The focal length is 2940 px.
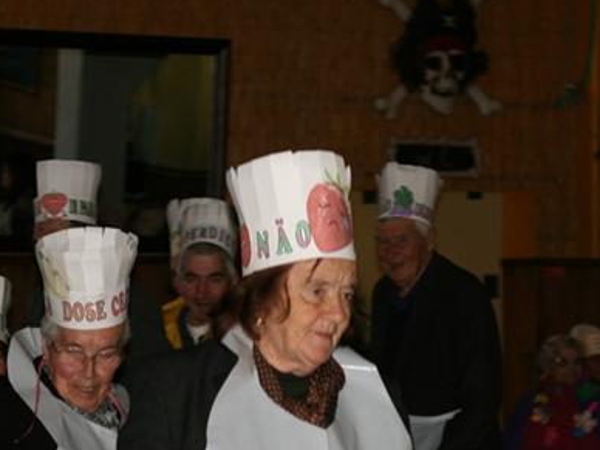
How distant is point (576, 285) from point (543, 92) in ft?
3.45

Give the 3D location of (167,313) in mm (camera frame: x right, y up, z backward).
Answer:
(-418, -279, -9308)

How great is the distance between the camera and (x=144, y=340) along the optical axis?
7.23 metres

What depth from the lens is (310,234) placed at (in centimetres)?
447

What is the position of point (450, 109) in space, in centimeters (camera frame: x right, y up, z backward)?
(78, 60, -1529)

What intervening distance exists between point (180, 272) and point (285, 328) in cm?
418

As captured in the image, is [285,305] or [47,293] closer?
[285,305]

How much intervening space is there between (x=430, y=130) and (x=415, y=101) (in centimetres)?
19

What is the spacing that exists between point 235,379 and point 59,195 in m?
4.52

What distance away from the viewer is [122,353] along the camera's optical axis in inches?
227

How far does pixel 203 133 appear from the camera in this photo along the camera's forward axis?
14.4 metres

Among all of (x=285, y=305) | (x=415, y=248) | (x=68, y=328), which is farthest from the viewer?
(x=415, y=248)

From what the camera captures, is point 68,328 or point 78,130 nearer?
point 68,328

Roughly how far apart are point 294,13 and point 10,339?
8.23 meters

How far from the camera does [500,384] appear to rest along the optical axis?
26.6ft

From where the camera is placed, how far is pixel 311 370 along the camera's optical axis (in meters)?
4.46

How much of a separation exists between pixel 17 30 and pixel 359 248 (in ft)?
7.51

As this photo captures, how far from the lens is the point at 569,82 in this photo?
1573cm

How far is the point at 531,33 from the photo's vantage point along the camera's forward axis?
51.2 feet

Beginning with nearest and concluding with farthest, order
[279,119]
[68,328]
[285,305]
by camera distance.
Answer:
[285,305] < [68,328] < [279,119]

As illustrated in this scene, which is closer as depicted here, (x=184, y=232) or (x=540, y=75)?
(x=184, y=232)

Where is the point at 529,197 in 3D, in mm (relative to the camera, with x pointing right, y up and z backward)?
(1224, 148, -15760)

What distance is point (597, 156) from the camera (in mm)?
15715
